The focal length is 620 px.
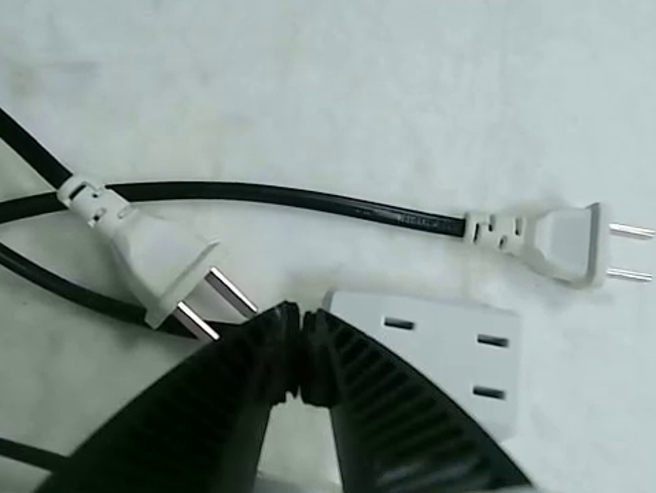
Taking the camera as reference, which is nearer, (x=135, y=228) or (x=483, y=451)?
(x=483, y=451)

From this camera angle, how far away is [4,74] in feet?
0.53

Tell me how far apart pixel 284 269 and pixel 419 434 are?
0.08 m

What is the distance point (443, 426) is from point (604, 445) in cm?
9.9

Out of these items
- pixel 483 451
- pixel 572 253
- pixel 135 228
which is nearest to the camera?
pixel 483 451

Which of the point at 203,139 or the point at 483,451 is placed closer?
the point at 483,451

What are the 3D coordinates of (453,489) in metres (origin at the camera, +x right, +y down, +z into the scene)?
(0.017, 0.032, 0.084)

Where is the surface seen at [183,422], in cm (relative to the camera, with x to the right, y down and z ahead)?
(-2.2, 2.7, 9.6)

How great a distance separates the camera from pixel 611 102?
7.89 inches

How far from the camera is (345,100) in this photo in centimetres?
18.1

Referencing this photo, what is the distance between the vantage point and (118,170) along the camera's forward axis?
162 millimetres

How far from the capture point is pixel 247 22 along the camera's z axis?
0.593 ft

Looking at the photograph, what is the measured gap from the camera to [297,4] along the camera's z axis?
0.609 feet

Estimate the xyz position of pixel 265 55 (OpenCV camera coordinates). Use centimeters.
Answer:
(-1.8, -5.5, 17.9)

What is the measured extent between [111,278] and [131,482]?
0.260ft

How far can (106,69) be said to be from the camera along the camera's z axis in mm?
169

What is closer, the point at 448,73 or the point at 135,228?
the point at 135,228

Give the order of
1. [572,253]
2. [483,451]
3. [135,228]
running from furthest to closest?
1. [572,253]
2. [135,228]
3. [483,451]

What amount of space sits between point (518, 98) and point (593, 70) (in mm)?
30

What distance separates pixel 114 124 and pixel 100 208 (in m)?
0.03

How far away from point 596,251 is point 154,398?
0.12m

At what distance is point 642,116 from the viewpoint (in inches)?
7.94

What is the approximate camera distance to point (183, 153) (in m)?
0.17
